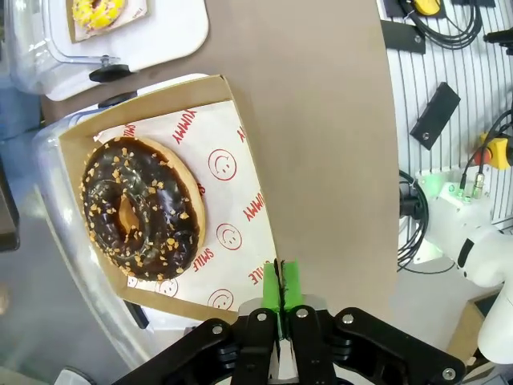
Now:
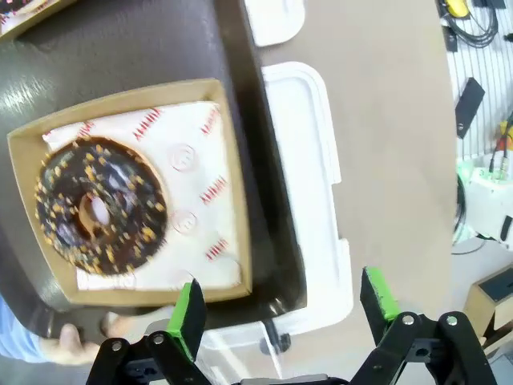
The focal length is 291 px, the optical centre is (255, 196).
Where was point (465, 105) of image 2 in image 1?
[434, 112]
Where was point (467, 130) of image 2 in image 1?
[436, 140]
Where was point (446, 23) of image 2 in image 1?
[412, 22]
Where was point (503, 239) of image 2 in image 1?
[461, 265]
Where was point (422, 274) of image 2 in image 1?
[360, 292]
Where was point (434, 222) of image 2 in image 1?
[370, 239]
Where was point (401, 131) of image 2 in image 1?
[324, 141]
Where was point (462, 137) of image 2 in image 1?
[428, 148]
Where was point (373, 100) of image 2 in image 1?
[289, 108]
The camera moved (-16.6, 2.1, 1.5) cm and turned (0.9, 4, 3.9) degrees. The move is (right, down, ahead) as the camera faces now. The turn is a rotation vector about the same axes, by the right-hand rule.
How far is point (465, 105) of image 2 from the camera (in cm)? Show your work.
In image 1: (434, 112)
Lens distortion: too large to triangulate
Depth by eye ~ 53.9 cm
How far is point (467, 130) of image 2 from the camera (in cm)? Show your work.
In image 1: (436, 140)
Lens distortion: too large to triangulate
Depth by eye ~ 55.8 cm
